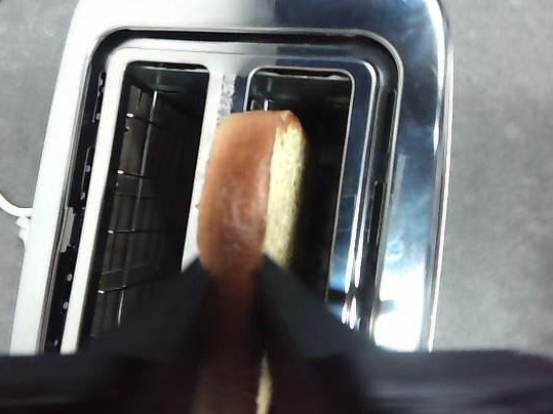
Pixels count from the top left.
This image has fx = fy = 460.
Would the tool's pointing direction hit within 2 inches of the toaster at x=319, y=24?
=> no
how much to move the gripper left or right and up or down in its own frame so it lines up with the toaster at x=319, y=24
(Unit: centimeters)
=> 3.0 centimeters to the right / 6.1 centimeters up
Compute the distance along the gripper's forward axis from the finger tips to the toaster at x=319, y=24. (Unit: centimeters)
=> around 6.9 centimeters
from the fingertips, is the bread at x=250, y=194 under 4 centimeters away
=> yes
